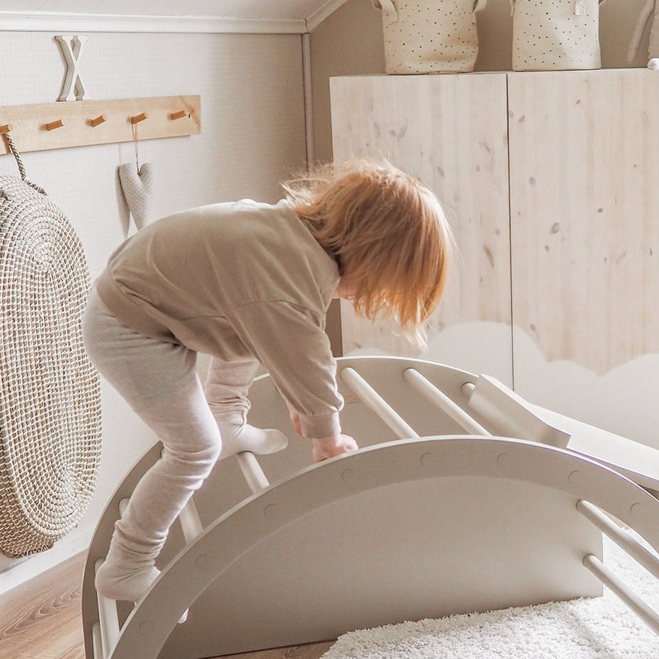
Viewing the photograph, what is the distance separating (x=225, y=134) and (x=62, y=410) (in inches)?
41.0

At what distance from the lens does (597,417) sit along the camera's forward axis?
267cm

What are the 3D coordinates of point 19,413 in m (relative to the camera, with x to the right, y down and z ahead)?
(-0.63, 0.17, 2.05)

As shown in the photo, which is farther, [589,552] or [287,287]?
[589,552]

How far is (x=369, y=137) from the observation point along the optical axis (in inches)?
109

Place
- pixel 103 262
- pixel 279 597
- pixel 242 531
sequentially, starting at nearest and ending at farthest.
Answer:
1. pixel 242 531
2. pixel 279 597
3. pixel 103 262

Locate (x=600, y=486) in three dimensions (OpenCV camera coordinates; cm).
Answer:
(41, 24, 151)

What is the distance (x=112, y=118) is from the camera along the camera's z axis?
7.78 ft

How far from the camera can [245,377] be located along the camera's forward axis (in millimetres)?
1811

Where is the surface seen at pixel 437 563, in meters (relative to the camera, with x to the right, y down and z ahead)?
(0.21, 0.46, 1.98)

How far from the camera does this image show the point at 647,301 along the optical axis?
255 cm

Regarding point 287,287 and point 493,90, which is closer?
point 287,287

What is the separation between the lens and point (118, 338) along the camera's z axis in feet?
5.07

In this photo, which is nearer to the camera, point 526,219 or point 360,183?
point 360,183

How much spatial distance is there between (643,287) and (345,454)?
4.46ft

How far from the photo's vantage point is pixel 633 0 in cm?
275

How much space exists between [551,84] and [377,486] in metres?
1.46

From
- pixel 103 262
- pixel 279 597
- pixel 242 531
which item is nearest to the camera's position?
pixel 242 531

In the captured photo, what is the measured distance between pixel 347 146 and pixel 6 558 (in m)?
1.41

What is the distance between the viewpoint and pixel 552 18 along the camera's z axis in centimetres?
257

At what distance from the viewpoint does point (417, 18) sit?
8.87ft

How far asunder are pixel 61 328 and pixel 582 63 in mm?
1479

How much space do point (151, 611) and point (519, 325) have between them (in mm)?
1543
